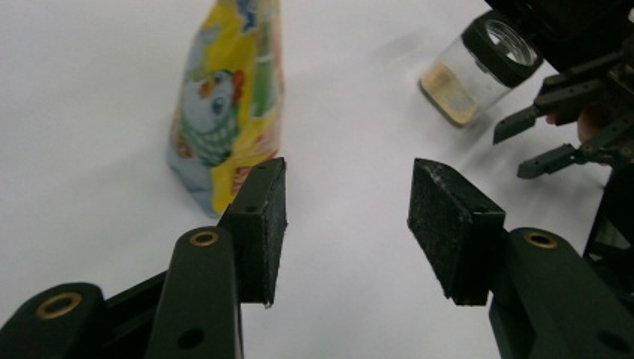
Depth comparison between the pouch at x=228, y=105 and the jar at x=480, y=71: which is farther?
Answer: The jar.
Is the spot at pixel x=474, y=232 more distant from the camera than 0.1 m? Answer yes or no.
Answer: No.
